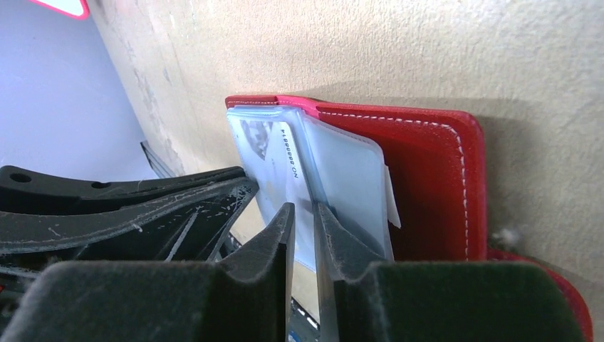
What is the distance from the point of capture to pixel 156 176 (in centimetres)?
70.2

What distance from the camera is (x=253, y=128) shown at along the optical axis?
0.156 m

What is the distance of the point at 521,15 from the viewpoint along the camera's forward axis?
0.062 metres

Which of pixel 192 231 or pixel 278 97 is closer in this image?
pixel 278 97

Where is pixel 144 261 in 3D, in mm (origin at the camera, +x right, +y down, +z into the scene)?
(-87, 45, 164)

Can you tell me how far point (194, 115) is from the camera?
0.275 metres

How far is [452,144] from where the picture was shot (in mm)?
79

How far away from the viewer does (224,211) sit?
17.8cm

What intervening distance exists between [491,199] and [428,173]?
0.018 meters

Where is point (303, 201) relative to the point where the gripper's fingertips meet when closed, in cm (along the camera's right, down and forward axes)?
(0.0, -0.3, -0.3)

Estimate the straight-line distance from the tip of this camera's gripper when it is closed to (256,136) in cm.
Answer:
4.4

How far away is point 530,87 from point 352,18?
0.054 metres

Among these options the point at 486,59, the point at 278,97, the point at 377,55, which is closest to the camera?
the point at 486,59

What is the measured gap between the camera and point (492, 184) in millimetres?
82

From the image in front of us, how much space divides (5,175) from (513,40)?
0.676 ft

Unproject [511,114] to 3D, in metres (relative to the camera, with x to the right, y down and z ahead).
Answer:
(0.047, -0.014, 0.071)

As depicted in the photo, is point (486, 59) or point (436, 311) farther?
point (486, 59)

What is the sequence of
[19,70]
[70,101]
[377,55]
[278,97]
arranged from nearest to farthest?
[377,55]
[278,97]
[19,70]
[70,101]

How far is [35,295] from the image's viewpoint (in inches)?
1.24

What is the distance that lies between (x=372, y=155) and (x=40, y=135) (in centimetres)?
67.9

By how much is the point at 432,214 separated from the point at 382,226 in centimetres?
1.8

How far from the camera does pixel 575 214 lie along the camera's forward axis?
69 mm

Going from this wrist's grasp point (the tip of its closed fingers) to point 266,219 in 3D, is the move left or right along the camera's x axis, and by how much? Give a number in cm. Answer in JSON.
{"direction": "left", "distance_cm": 2.5}

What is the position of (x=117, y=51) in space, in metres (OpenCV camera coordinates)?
(-0.281, -0.184, 0.452)

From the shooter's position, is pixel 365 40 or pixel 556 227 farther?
pixel 365 40

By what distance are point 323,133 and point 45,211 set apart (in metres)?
0.141

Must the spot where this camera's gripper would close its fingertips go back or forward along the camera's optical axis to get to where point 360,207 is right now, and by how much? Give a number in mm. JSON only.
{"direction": "back", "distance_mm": 36}
